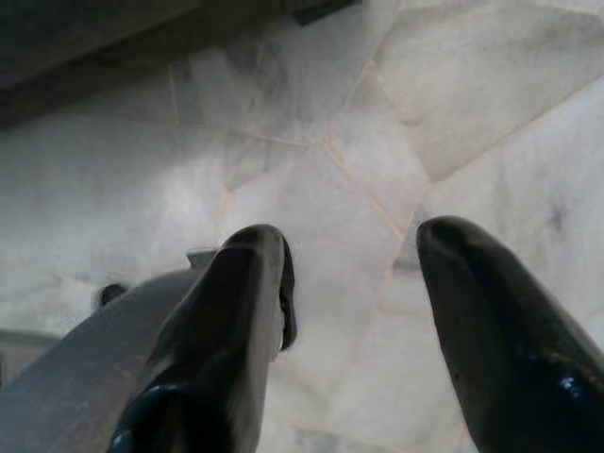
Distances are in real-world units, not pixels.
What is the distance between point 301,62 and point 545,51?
383 millimetres

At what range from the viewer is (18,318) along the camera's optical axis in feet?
2.178

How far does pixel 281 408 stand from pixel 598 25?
2.613ft

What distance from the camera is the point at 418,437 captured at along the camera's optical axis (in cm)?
63.8

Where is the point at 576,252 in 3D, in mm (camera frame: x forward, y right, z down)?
(602, 441, 53)

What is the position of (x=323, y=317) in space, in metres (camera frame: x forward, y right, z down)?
(0.626, 0.037, 0.161)

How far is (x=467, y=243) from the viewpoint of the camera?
0.262 ft

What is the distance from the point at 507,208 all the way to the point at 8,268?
846 mm

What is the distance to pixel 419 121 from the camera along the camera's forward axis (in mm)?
601

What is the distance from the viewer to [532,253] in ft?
1.985

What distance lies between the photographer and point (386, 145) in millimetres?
605

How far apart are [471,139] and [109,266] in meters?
0.633

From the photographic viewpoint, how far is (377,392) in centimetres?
63.4

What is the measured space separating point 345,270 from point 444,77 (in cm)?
34.4

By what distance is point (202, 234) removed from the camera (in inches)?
24.78

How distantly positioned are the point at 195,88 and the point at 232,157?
4.89 inches

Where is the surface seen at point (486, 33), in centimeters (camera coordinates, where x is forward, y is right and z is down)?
(59.1, 29.1, -29.2)

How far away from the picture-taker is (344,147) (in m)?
0.608
